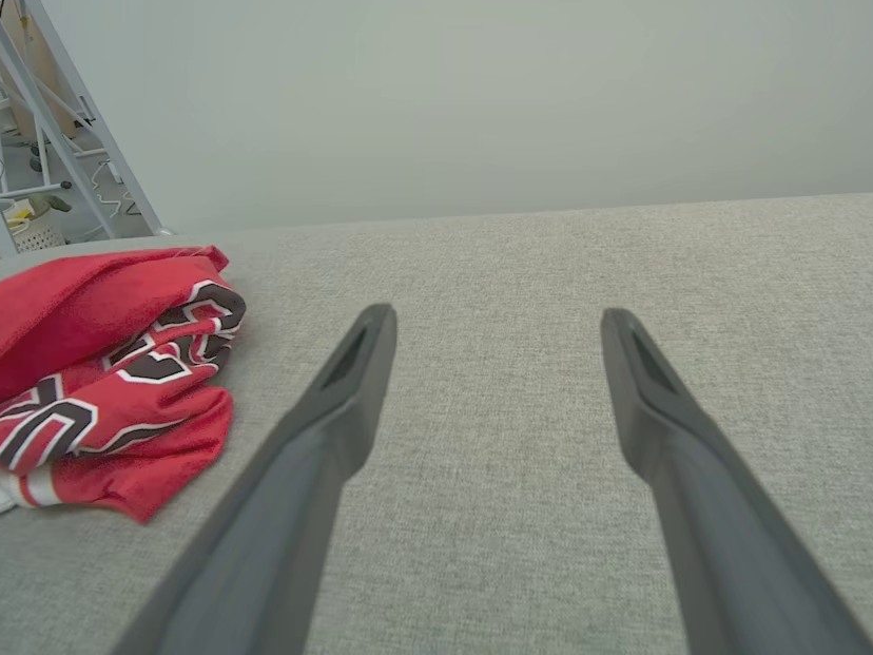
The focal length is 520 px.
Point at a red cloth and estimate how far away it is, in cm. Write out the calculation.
Pixel: (75, 352)
Endpoints: (51, 502), (86, 256)
Size in pixels = sqrt((86 - 51)^2 + (502 - 256)^2) = 248 px
True size ≈ 11.3 cm
Distance from the camera = focal length * true size / size in pixels = 520 * 11.3 / 248 = 23.7 cm
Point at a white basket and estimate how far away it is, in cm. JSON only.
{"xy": [38, 234], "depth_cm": 131.2}
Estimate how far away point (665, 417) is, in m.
0.079
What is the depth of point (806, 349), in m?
0.238
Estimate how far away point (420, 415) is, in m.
0.237
